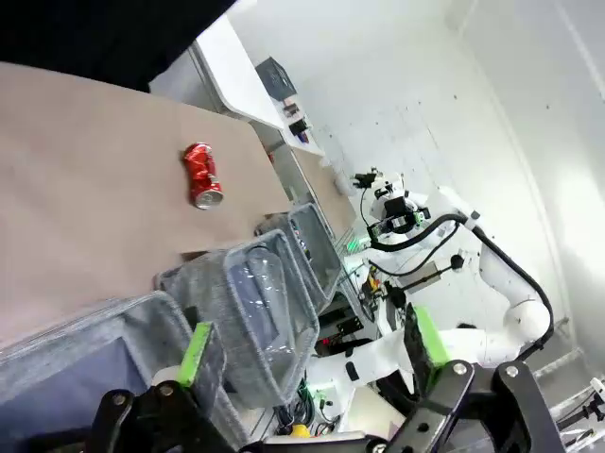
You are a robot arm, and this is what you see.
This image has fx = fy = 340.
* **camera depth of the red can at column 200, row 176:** 60 cm.
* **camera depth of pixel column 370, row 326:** 207 cm.
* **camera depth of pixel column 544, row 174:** 243 cm.
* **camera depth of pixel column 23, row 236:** 27 cm.
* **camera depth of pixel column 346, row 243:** 231 cm.
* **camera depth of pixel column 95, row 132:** 42 cm.
